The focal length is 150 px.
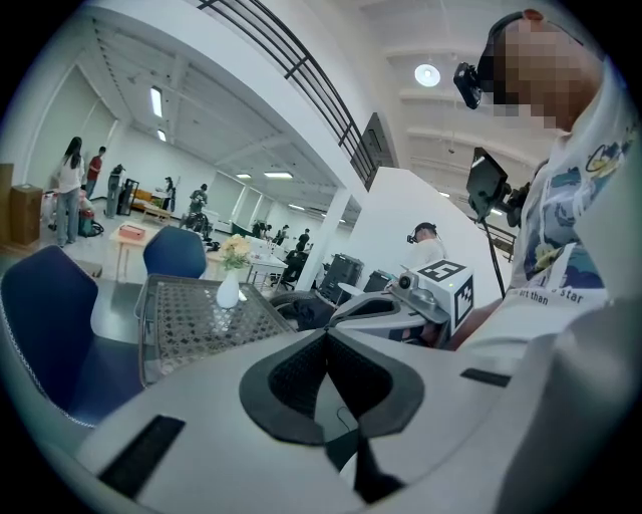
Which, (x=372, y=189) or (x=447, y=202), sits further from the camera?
(x=372, y=189)

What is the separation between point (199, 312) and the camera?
20.12 inches

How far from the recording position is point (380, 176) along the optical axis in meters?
3.62

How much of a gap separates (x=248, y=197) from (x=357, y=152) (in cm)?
445.4

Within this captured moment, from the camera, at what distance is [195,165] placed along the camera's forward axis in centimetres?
408.9

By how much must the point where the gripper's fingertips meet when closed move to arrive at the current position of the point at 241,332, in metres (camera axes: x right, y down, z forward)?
(-0.341, 0.261, 0.426)

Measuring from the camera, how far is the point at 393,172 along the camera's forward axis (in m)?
3.44

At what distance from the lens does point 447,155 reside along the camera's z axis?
155.94 inches

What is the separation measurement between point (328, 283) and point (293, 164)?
9.530 ft

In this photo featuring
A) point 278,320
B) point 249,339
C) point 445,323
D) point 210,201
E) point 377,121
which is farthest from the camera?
point 210,201

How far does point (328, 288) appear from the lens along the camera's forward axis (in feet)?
9.85

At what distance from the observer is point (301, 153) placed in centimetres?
270.8

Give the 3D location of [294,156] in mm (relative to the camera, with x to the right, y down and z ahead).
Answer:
(-612, -2140, 2887)

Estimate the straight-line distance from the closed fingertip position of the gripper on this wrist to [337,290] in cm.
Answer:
285.0

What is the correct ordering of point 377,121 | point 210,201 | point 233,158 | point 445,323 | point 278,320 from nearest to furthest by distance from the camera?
1. point 445,323
2. point 278,320
3. point 233,158
4. point 377,121
5. point 210,201

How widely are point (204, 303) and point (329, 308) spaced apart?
807 millimetres

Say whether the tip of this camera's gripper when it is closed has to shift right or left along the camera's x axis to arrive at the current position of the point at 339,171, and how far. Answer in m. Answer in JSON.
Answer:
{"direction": "right", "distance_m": 0.300}

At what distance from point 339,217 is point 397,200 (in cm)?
151.6

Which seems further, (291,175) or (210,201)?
(210,201)

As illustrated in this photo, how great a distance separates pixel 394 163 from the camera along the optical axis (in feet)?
15.70

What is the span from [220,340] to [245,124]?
11.126 ft

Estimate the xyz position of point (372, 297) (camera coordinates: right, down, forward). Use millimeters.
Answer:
(68, 58, 199)

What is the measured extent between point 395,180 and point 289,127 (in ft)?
9.42

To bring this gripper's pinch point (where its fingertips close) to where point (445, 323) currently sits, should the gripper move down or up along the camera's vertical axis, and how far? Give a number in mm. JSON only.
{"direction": "down", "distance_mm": 23}

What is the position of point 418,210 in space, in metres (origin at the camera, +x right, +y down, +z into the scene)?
(2.144, -1.017, 2.995)

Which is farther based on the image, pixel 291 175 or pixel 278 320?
pixel 291 175

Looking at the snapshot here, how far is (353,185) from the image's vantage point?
10.197ft
